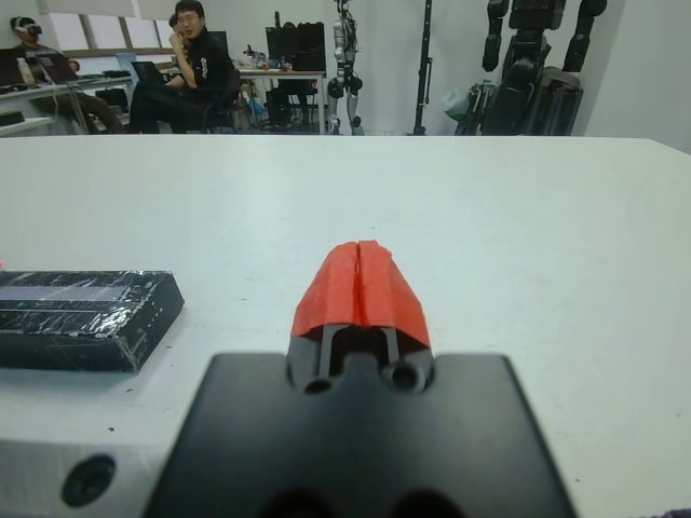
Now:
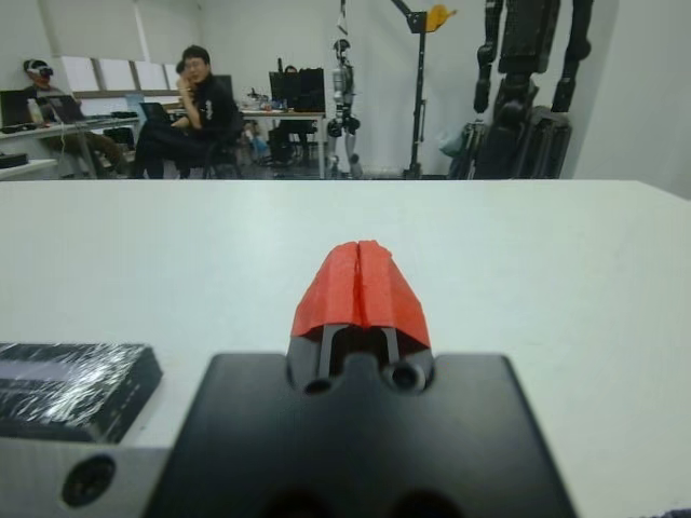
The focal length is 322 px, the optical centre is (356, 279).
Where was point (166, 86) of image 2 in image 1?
[158, 44]
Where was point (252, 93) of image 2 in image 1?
[248, 50]
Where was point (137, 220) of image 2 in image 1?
[141, 171]
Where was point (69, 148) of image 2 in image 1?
[62, 110]
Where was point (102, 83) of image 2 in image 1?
[91, 41]
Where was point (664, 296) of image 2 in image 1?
[672, 241]
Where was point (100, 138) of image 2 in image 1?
[93, 100]
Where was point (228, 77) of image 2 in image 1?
[223, 33]
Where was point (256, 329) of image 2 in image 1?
[271, 266]
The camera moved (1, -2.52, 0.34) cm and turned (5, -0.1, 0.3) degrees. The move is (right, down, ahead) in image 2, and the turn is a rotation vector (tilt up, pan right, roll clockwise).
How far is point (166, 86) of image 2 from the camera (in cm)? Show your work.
In image 1: (158, 44)
Lens distortion: small
Without the rotation = (158, 44) rotated by (-5, 0.1, -0.3) degrees = (169, 86)
Disparity in x = 169 - 166 = 3 px, too small to triangulate
Depth by eye: about 341.1 cm
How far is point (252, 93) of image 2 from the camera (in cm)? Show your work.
In image 1: (248, 50)
Lens distortion: small
Without the rotation = (248, 50) rotated by (-5, 0.1, -0.3) degrees = (253, 91)
Disparity in y = 91 - 93 = -2 px, too small to triangulate
Depth by eye: about 288.3 cm
